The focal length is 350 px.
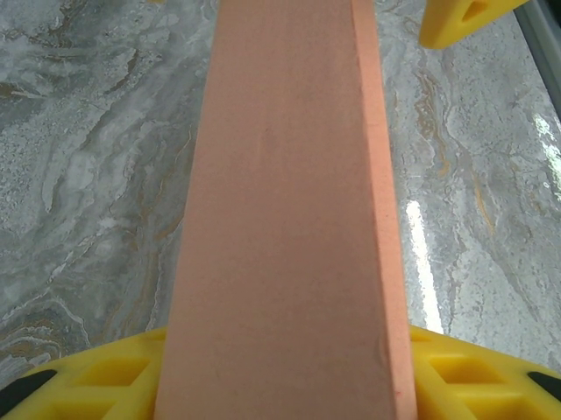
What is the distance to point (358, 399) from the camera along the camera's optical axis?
0.053 m

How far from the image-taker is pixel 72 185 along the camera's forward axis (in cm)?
18.6

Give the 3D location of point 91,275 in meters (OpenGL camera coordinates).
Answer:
(-0.095, -0.032, -0.168)

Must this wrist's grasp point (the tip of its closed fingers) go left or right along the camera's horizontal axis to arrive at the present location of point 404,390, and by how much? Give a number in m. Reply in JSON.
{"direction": "right", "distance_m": 0.017}

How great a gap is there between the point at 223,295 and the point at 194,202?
0.021 m

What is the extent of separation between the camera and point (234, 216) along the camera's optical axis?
0.224 ft

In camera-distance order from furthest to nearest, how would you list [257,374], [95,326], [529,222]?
[529,222] > [95,326] > [257,374]

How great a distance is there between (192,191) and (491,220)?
17.3 cm

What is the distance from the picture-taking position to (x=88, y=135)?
0.654 feet

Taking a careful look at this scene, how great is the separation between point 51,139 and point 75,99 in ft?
0.100

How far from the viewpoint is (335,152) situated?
71 mm

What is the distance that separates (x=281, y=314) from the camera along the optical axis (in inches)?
2.34

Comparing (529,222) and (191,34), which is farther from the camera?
(191,34)

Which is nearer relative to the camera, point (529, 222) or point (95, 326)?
point (95, 326)

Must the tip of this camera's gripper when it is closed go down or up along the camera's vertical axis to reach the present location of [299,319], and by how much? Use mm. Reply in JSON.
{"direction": "up", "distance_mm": 16}

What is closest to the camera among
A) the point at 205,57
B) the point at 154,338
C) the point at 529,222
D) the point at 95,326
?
the point at 154,338

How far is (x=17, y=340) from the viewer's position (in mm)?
155

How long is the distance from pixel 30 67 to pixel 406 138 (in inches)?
9.48

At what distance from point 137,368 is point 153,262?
0.343ft

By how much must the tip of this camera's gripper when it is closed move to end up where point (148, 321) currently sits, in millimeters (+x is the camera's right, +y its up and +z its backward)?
(-65, -17, -67)

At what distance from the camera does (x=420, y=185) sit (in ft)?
0.629

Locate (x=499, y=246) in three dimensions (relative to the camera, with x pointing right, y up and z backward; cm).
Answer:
(11.2, -1.9, -17.9)

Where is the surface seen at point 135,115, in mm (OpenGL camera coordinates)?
(-90, 58, -206)

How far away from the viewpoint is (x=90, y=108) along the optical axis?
20.7 cm

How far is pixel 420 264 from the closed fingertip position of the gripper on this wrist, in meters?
0.106

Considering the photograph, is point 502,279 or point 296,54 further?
point 502,279

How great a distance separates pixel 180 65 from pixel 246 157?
0.591ft
